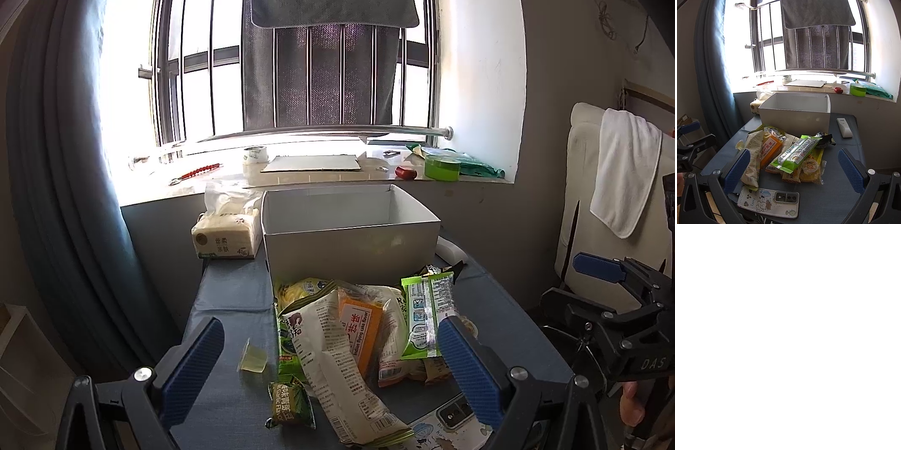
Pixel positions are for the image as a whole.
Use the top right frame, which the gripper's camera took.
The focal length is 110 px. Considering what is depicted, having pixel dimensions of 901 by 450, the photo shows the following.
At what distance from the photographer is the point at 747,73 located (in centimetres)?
98.1

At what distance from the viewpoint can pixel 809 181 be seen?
23.0cm

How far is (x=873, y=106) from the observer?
1.502 ft

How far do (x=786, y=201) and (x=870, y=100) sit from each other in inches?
23.55

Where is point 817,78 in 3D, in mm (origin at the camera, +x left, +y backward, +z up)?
(-245, -876, 291)

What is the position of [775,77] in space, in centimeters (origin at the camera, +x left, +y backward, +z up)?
(15.1, -111.9, 38.2)

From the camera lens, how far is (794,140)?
1.089 ft

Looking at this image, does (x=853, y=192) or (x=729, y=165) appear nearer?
(x=729, y=165)

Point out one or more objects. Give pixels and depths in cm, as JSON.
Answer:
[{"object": "white packet", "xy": [753, 155], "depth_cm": 26.5}, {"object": "green-edged packet", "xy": [798, 153], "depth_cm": 24.5}, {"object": "empty white box", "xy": [796, 112], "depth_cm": 37.7}, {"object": "orange packet", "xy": [770, 148], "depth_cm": 30.9}, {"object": "white remote", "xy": [844, 127], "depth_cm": 39.9}, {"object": "cartoon case", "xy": [769, 203], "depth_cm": 18.2}]

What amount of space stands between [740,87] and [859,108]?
940mm

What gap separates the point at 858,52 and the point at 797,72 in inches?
25.17

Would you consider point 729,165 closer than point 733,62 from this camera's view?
Yes

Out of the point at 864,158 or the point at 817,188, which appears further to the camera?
the point at 864,158

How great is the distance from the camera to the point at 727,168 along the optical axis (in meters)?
0.070

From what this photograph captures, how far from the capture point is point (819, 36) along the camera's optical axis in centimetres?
74.0

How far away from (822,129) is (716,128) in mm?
826

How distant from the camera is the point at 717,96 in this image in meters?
0.629

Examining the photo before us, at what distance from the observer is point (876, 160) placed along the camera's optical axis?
1.911 ft
